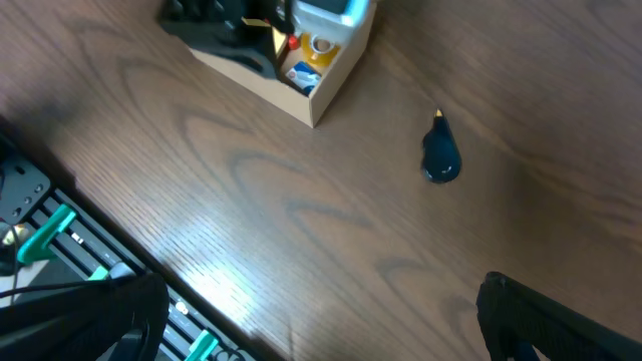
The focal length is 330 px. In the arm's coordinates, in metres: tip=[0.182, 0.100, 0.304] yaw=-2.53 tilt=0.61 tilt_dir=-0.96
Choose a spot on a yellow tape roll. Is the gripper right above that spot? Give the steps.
Yellow tape roll: at (319, 49)
Where the gripper would land: (320, 252)
Gap right in the image ≈ -0.001 m
Gap up in the image ≈ 0.266 m
Image right, in the arm's axes = (cos(yaw), sin(yaw)) = (cos(-2.53), sin(-2.53)) = (-0.819, -0.574)
Image up, in the arm's axes = (-sin(yaw), cos(yaw)) = (0.574, -0.819)
Move = gap right × image right + gap up × image up = -0.001 × (-0.819, -0.574) + 0.266 × (0.574, -0.819) = (0.154, -0.217) m
Goal = tip + move = (0.182, 0.100) + (0.154, -0.217) = (0.336, -0.117) m
Distance to move = √(0.154² + (-0.217)²) = 0.266 m
Lined up (within 0.02 m)? 0.266 ≥ 0.02, so no
